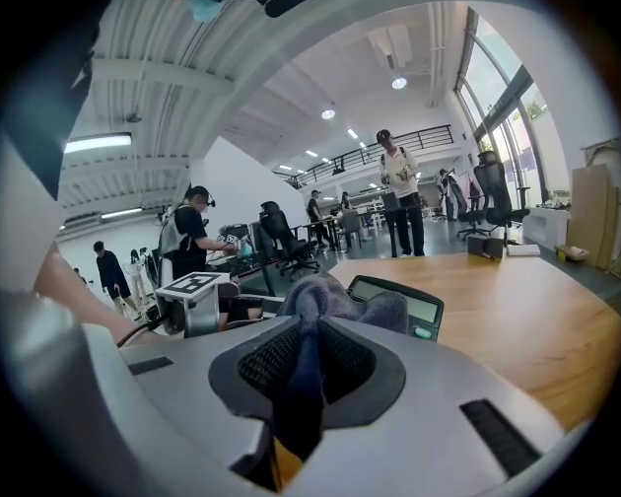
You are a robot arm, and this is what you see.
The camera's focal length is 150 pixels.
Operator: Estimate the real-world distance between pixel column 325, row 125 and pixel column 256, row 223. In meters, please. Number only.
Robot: 5.71
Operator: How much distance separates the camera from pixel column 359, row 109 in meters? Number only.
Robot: 4.55
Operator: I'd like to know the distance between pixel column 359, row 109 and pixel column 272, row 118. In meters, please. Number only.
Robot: 3.67
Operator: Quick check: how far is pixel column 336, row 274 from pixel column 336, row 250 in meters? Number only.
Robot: 2.91
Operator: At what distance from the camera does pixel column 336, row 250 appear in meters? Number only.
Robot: 3.58
